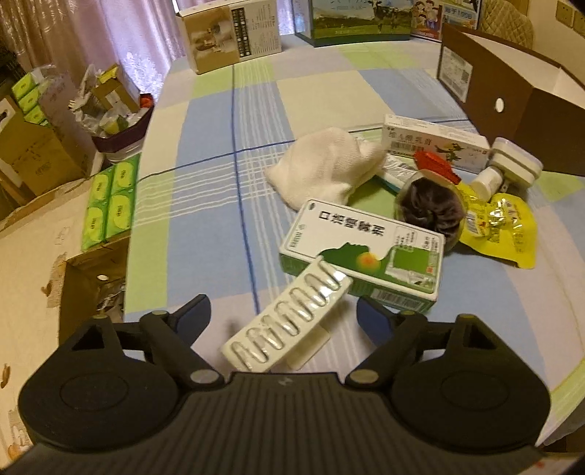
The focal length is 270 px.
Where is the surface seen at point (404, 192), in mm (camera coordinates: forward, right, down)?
(194, 91, -31)

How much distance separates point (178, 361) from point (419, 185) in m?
0.187

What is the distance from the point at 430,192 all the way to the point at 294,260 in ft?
0.364

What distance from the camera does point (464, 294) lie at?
18.2cm

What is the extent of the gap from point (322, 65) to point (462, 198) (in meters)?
0.380

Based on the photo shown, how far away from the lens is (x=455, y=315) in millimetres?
174

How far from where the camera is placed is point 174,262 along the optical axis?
0.746ft

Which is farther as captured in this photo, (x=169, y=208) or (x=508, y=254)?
(x=169, y=208)

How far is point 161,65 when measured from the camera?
3.809 feet

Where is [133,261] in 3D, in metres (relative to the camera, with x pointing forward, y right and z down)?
(0.232, -0.146, 0.027)

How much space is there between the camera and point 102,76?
27.38 inches

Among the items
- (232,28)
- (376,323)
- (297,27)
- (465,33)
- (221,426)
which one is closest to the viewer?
(221,426)

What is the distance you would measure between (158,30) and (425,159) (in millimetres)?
1466

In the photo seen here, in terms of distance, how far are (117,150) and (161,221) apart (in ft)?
2.726

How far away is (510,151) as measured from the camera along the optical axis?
0.641ft

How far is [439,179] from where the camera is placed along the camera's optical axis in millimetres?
173

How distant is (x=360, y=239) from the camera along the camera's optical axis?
18.6 centimetres

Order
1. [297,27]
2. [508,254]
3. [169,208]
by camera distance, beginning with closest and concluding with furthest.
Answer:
[508,254] → [169,208] → [297,27]

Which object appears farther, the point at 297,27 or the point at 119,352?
the point at 297,27

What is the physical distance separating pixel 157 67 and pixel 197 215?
1.399m

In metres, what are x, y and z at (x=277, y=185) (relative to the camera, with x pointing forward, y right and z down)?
(0.246, -0.008, -0.043)

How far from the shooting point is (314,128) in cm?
31.4

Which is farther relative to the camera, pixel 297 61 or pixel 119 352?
pixel 297 61
